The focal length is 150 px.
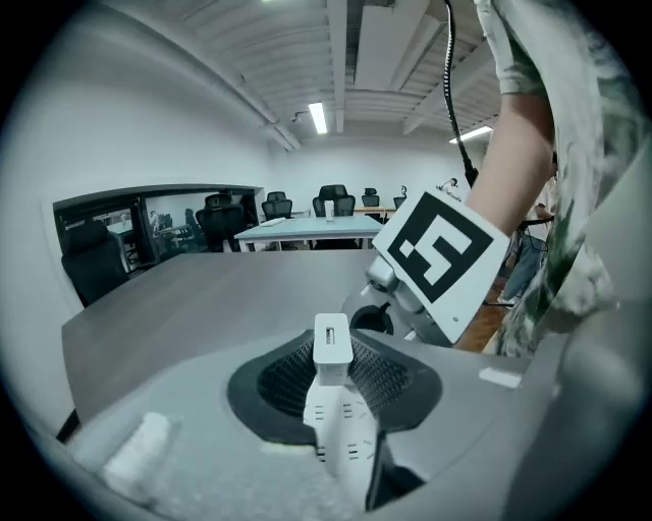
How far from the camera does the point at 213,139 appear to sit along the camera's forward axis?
1.454 metres

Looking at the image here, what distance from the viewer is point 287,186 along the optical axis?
344.9cm

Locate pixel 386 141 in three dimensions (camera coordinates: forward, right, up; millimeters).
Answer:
(2896, 1376, 2671)

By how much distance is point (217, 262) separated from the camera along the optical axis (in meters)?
0.569

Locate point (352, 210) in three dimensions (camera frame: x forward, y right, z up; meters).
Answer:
(1.649, 0.293, 0.534)

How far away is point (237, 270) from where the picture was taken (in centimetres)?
48.8

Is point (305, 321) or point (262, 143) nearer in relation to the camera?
point (305, 321)

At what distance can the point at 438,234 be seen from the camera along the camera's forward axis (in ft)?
0.260

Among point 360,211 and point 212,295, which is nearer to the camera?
point 212,295

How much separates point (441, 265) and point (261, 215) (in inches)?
142.88

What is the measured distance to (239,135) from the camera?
1.947 m

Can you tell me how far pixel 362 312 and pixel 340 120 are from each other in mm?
3511

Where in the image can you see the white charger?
[333, 344]

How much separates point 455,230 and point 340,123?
360.9 cm

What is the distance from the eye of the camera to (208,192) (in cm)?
172.3

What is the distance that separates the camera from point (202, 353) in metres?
0.182

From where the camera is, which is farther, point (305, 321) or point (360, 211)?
point (360, 211)

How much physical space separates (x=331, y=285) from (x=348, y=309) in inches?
8.92
